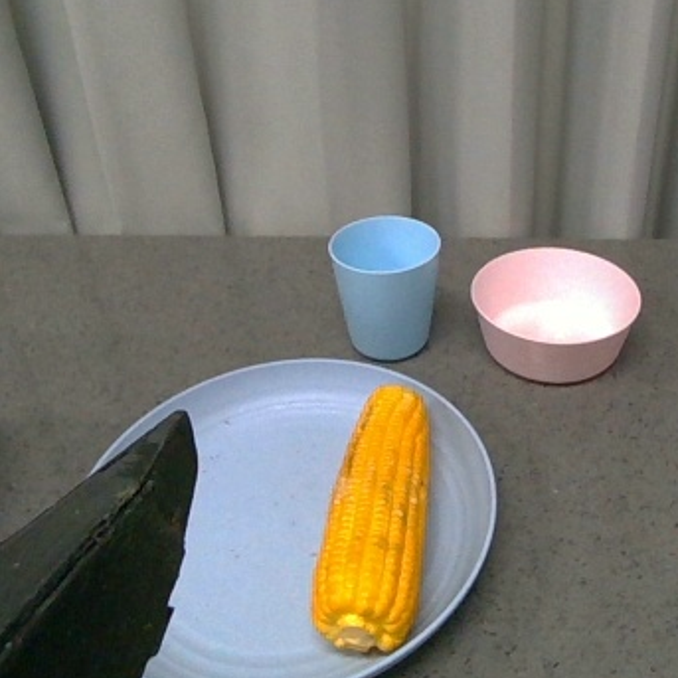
**Question:** Tell me how far into the scene the wide light-blue plate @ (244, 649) sits, measured from the camera. I need it in cm. Roughly is fine. Digits only.
**Answer:** 37

**Question:** How far do I need to slide sideways to line up with the wide light-blue plate, in cm? Roughly is fine. Digits only. Count right as positive.
**Answer:** -10

